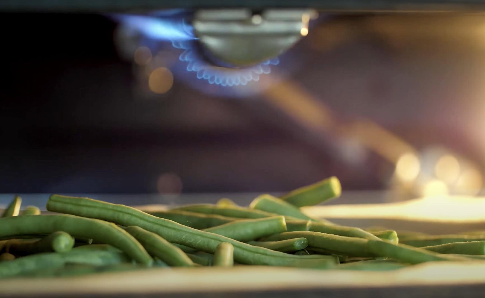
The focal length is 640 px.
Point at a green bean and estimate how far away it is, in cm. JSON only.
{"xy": [177, 231], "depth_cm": 27.1}
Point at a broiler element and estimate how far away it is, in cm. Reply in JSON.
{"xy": [250, 32], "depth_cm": 30.1}
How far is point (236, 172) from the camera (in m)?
0.437
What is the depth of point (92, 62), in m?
0.409
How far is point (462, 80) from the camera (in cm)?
43.9
